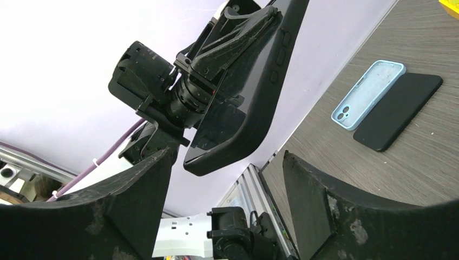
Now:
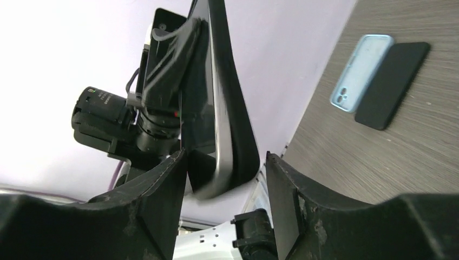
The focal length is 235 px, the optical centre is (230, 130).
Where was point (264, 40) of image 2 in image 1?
hidden
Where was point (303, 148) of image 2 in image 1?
hidden
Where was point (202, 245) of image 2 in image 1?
[174, 232]
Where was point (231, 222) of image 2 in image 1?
[207, 214]
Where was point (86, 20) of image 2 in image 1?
out of view
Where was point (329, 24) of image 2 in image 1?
[342, 45]
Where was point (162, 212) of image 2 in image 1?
on the gripper
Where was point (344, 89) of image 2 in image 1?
[347, 107]
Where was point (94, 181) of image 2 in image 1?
[67, 145]
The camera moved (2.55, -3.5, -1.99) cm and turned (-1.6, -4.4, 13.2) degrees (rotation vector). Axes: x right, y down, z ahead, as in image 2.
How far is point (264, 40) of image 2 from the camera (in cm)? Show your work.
Match in image 1: hidden, so can't triangulate
Depth by eye ≈ 62.4 cm
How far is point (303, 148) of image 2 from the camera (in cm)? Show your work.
Match in image 1: hidden, so can't triangulate
Depth by eye ≈ 58.8 cm
